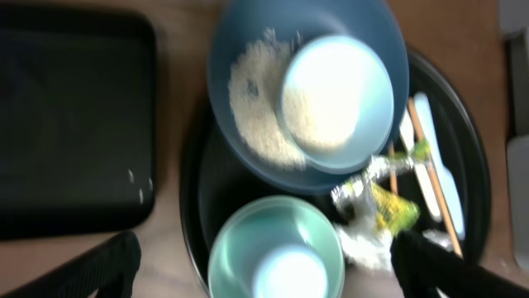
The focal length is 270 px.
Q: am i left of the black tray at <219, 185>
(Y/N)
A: N
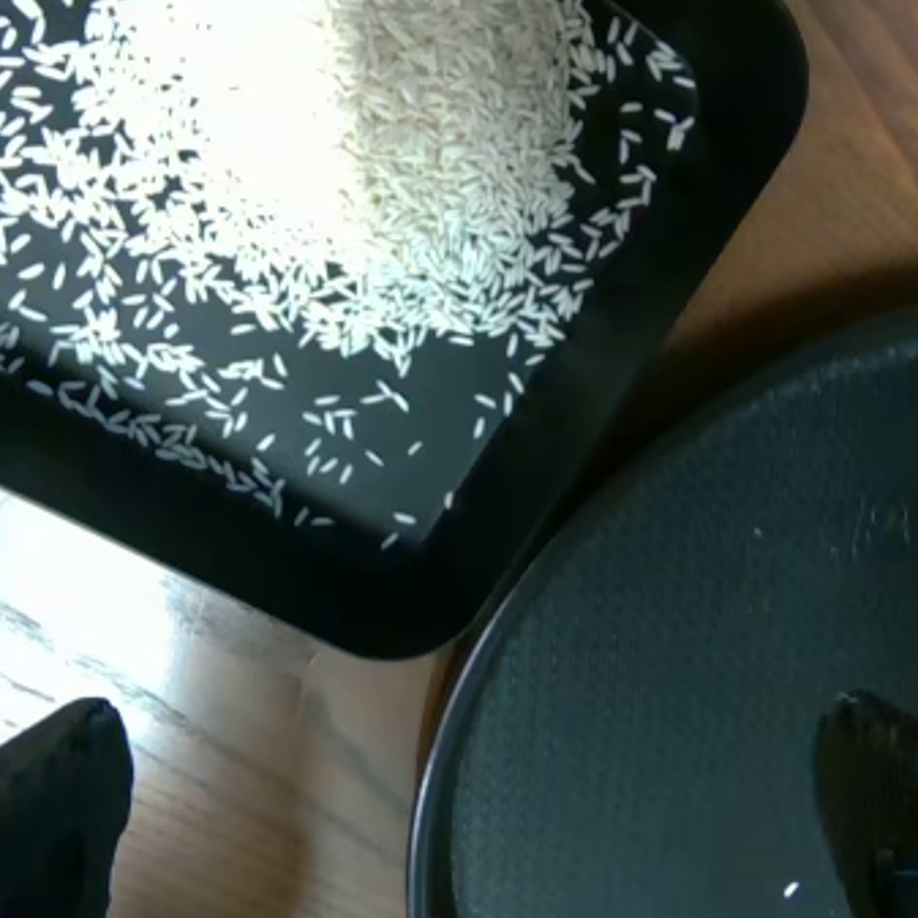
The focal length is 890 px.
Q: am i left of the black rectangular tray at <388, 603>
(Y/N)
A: N
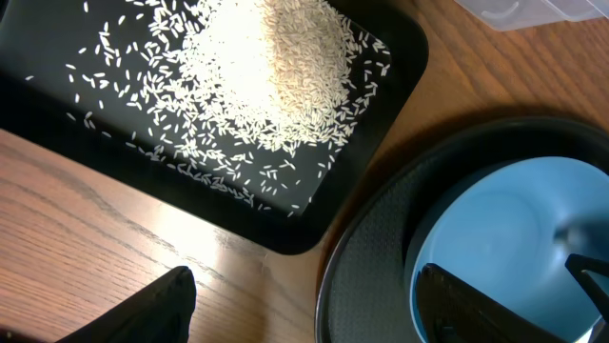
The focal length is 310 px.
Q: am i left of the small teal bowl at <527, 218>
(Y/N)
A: Y
